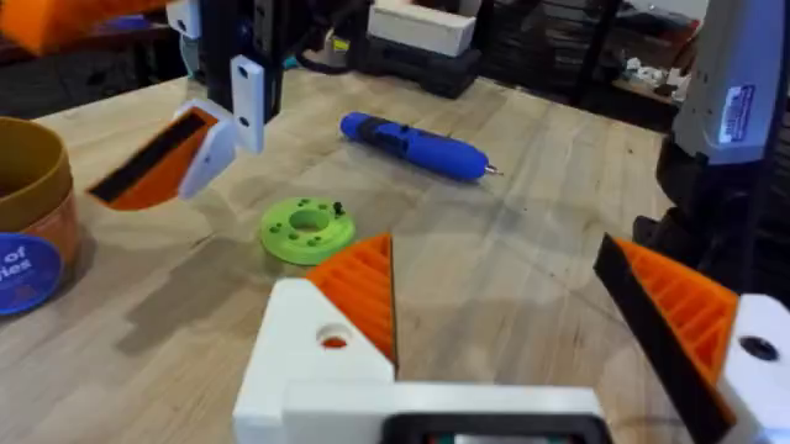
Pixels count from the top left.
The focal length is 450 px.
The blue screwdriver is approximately 4cm in width.
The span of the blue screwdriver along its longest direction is 22cm.
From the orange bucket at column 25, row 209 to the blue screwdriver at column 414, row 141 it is 40cm.
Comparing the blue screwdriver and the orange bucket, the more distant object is the blue screwdriver.
